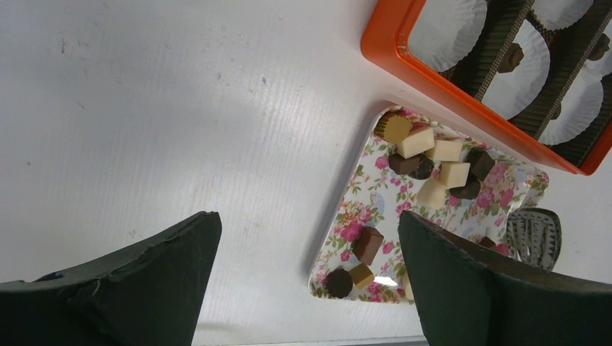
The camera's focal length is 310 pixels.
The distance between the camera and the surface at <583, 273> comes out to 0.57 m.
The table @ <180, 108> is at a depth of 0.24 m.
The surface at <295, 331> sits 0.36 m from the camera.
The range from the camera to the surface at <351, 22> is 0.26 m.
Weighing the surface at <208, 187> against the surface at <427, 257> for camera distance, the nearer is the surface at <427, 257>.
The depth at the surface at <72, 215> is 0.23 m.
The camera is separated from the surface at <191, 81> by 0.23 m.
